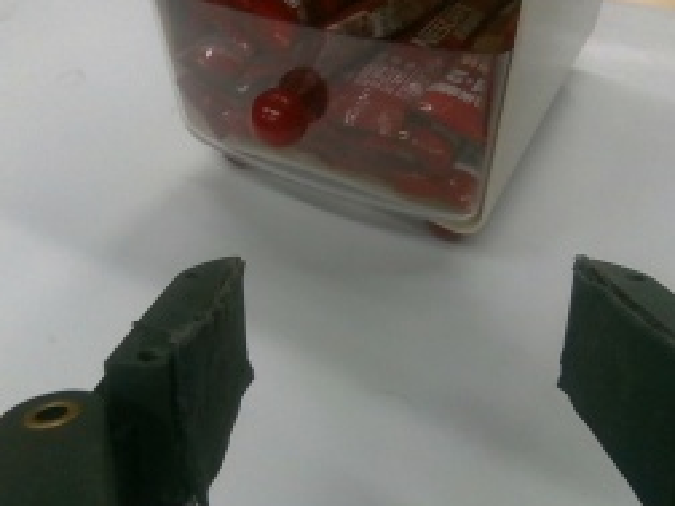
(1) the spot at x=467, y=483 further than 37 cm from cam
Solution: No
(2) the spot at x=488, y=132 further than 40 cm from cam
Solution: No
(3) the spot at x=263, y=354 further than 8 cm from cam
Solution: Yes
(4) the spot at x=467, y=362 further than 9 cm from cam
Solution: Yes
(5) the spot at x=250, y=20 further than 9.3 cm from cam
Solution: Yes
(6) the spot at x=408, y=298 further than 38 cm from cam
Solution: No
